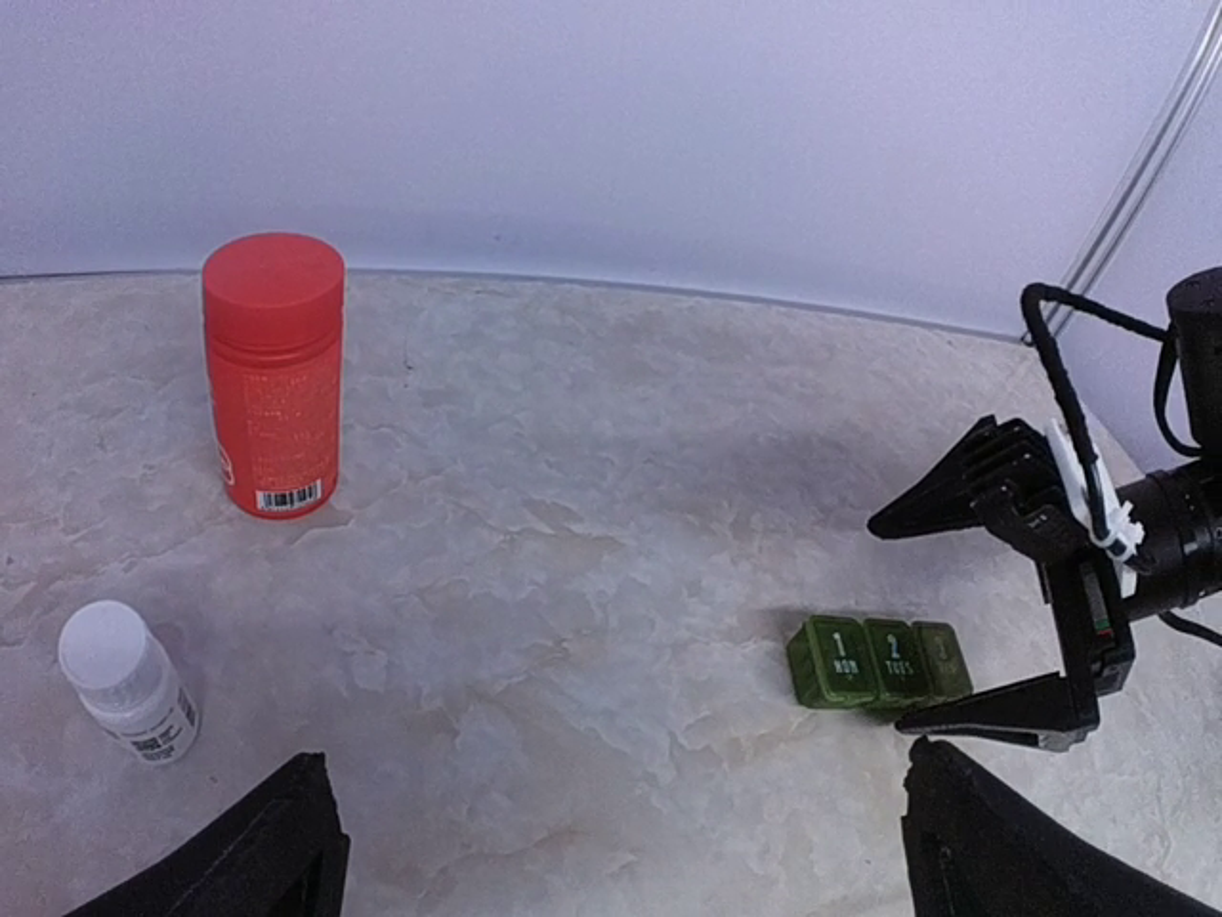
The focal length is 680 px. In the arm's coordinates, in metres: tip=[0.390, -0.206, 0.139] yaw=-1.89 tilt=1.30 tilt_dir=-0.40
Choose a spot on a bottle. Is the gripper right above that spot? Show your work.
Bottle: at (121, 669)
Spot straight below the gripper: (500, 915)
Error right in the picture ≈ -0.118 m
Error up in the picture ≈ 0.033 m
Picture right, in the arm's axes = (cos(yaw), sin(yaw)) = (cos(-1.89), sin(-1.89)) = (-0.314, -0.949)
Picture up, in the arm's axes = (-sin(yaw), cos(yaw)) = (0.949, -0.314)
Move = error right × picture right + error up × picture up = -0.118 × (-0.314, -0.949) + 0.033 × (0.949, -0.314) = (0.068, 0.102) m
New position = tip + move = (0.390, -0.206) + (0.068, 0.102) = (0.458, -0.104) m
Distance to move = √(0.068² + 0.102²) = 0.123 m
Lined up (within 0.02 m)? 0.123 ≥ 0.02, so no
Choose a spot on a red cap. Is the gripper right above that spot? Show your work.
Red cap: at (273, 285)
Spot straight below the gripper: (500, 915)
Error right in the picture ≈ -0.108 m
Error up in the picture ≈ 0.149 m
Picture right, in the arm's axes = (cos(yaw), sin(yaw)) = (cos(-1.89), sin(-1.89)) = (-0.314, -0.949)
Picture up, in the arm's axes = (-sin(yaw), cos(yaw)) = (0.949, -0.314)
Move = error right × picture right + error up × picture up = -0.108 × (-0.314, -0.949) + 0.149 × (0.949, -0.314) = (0.175, 0.056) m
New position = tip + move = (0.390, -0.206) + (0.175, 0.056) = (0.565, -0.150) m
Distance to move = √(0.175² + 0.056²) = 0.184 m
Lined up (within 0.02 m)? 0.184 ≥ 0.02, so no
